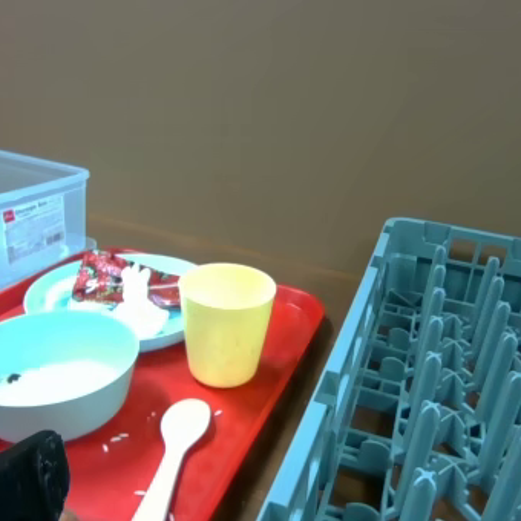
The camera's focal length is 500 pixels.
Taking depth into account, the light-blue bowl at [31, 342] and the light-blue plate at [49, 291] are 4.6 inches apart.
Of the two, the light-blue plate at [49, 291] and the yellow cup at [226, 290], the one nearest the camera is the yellow cup.
A grasp on the yellow cup at [226, 290] requires a jaw opening of about 2.5 inches.
In this image, the depth of the spoon at [184, 420] is roughly 14.0 inches.
The physical length of the yellow cup at [226, 290] comes to roughly 3.9 inches.
The light-blue bowl at [31, 342] is at a depth of 15.1 inches.
